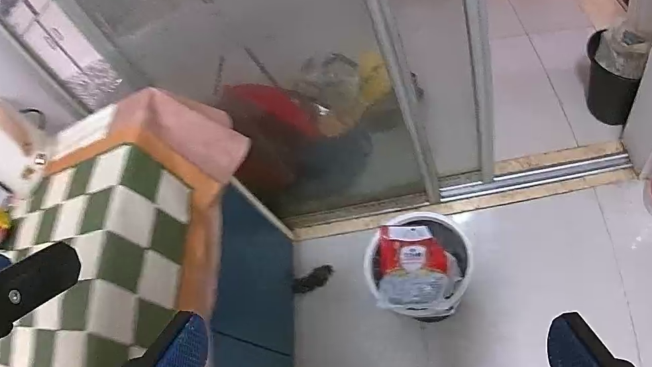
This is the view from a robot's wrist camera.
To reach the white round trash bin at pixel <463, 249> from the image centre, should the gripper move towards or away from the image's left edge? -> Away from
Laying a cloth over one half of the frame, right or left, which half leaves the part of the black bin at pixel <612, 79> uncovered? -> Left
